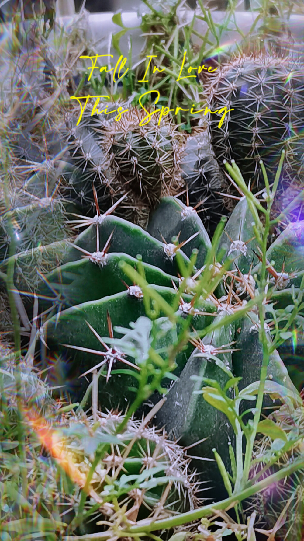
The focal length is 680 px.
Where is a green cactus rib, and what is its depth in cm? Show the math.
Pixel: (198, 411)
Edges: (208, 491), (218, 316)
Size in the image = sqrt((218 - 208)^2 + (491 - 316)^2) = 175 px
True size: about 6.8 cm
Depth = focal length * true size / size in the image = 680 * 6.8 / 175 = 26.4 cm
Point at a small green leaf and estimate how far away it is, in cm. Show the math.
Pixel: (222, 472)
Edges: (214, 447), (231, 495)
Size in the image = sqrt((231 - 214)^2 + (495 - 447)^2) = 51 px
True size: about 1.6 cm
Depth = focal length * true size / size in the image = 680 * 1.6 / 51 = 21.3 cm
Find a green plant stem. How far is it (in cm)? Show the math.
Pixel: (265, 355)
Edges: (244, 484), (270, 203)
Size in the image = sqrt((270 - 244)^2 + (484 - 203)^2) = 282 px
True size: about 8.9 cm
Depth = focal length * true size / size in the image = 680 * 8.9 / 282 = 21.5 cm
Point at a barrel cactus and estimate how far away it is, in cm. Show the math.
Pixel: (126, 303)
Edges: (39, 292), (269, 335)
Size in the image = sqrt((269 - 39)^2 + (335 - 292)^2) = 234 px
True size: about 9.8 cm
Depth = focal length * true size / size in the image = 680 * 9.8 / 234 = 28.5 cm
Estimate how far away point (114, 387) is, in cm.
27.9
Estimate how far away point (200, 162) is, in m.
0.392
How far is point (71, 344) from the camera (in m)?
0.291
